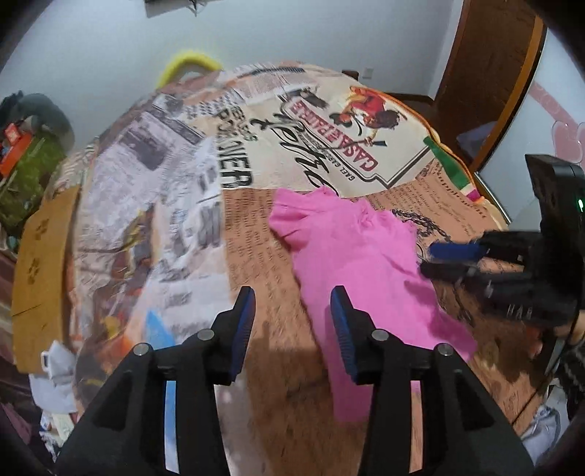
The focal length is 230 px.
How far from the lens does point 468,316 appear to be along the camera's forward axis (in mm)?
208

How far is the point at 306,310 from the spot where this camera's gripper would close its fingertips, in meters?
0.08

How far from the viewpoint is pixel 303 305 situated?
0.686ft

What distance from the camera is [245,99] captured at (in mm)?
471

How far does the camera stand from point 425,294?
19.0 cm

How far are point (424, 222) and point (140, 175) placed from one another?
56.3 centimetres

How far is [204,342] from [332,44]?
66.64 inches

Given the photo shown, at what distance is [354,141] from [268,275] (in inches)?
13.14

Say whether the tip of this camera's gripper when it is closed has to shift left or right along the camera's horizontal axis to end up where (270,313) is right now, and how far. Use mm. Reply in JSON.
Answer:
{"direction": "left", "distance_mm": 22}

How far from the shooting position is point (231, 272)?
240 mm

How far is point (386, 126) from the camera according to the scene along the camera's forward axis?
0.42 meters

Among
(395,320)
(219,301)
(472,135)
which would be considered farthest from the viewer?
(472,135)

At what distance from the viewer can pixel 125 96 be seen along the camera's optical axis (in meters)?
0.86

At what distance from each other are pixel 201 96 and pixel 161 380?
591 mm

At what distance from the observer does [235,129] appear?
45.1cm

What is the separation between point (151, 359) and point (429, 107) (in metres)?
2.49

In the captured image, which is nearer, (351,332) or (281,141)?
(351,332)

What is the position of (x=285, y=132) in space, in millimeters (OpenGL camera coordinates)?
(-14, 198, -401)

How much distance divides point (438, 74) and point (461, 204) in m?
2.17

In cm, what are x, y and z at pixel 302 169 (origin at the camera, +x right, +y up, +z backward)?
(1.4, 10.3, -34.0)

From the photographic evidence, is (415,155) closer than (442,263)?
No

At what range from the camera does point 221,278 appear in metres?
0.23

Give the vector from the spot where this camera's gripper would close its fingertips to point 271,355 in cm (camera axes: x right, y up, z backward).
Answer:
(-1.8, -6.6, -4.1)

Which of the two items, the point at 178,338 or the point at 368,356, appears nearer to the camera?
the point at 368,356

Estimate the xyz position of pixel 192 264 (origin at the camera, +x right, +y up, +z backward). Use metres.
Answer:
(-0.113, -0.032, -0.232)

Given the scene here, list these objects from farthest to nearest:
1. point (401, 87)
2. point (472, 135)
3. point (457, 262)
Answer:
point (401, 87) > point (472, 135) > point (457, 262)

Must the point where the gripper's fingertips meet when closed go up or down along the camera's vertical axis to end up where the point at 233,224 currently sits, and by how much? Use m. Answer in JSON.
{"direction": "up", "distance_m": 0.049}
